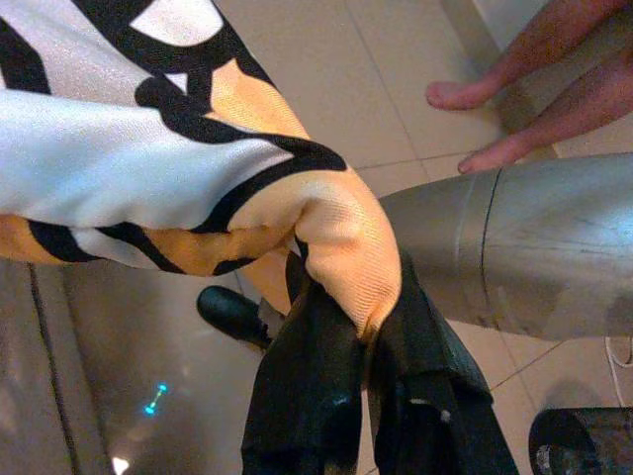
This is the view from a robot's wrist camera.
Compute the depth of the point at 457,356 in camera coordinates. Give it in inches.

Somewhere near 2.5 inches.

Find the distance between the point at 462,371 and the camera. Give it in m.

It's 0.062 meters away.

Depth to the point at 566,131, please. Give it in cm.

Its depth is about 95.3 centimeters.

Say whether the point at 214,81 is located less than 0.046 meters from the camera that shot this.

no

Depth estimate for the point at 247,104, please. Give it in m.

It's roughly 0.081 meters from the lens.

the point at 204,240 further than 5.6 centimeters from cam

yes

